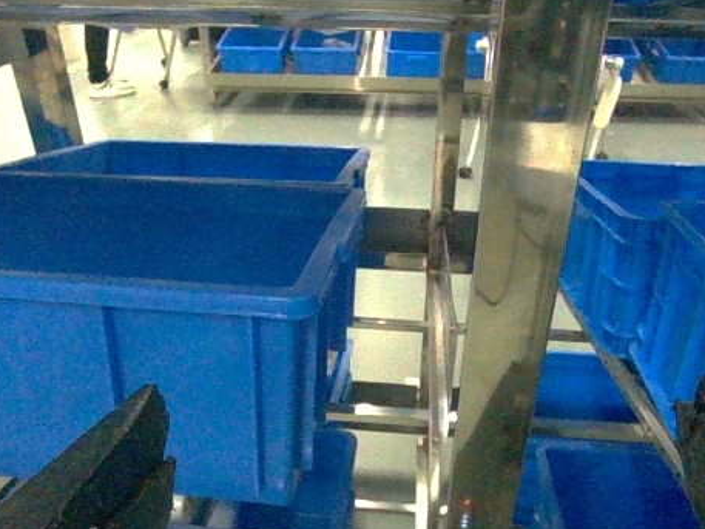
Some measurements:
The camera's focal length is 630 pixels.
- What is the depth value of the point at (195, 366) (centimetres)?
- around 41.8 cm
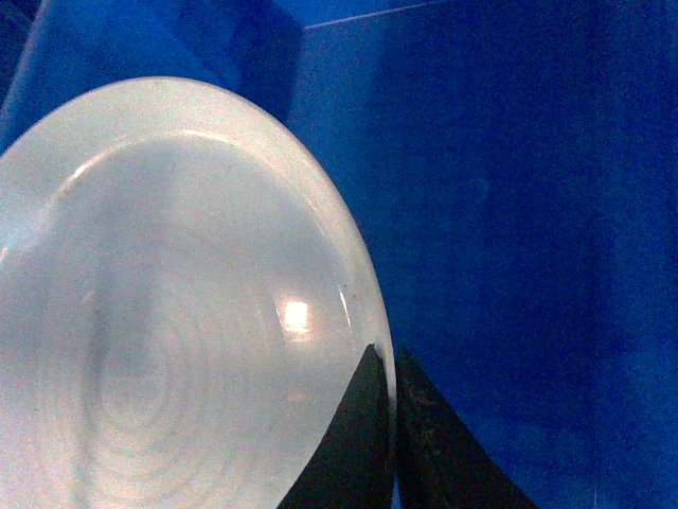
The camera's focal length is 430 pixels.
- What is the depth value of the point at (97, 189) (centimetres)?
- around 14.6 cm
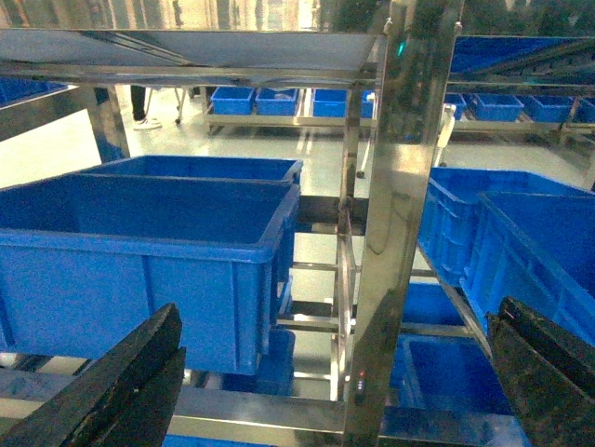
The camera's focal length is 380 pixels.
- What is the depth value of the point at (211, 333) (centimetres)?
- around 43.3 cm
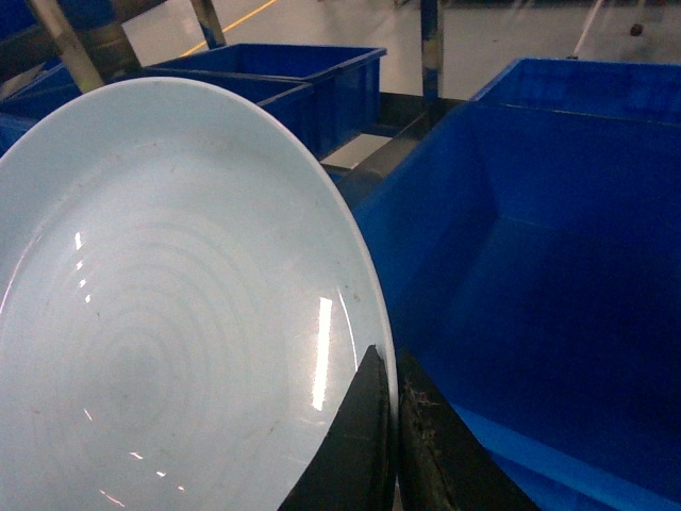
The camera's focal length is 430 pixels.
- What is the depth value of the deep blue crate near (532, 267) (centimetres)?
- around 54.4 cm
